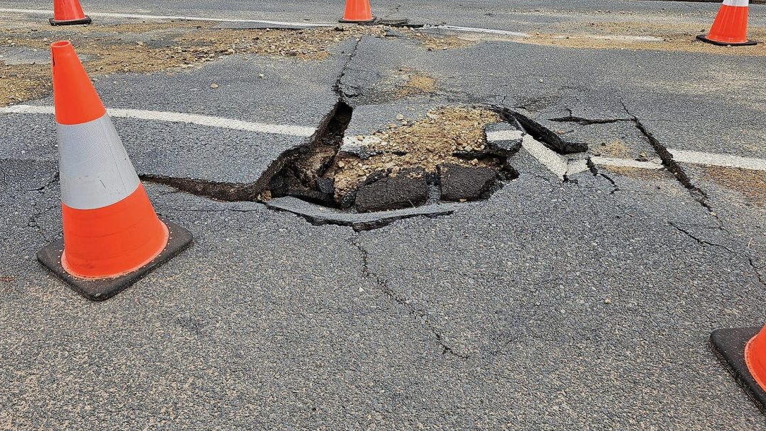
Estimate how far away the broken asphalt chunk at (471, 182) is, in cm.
302.1
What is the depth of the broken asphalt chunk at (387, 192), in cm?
293.8
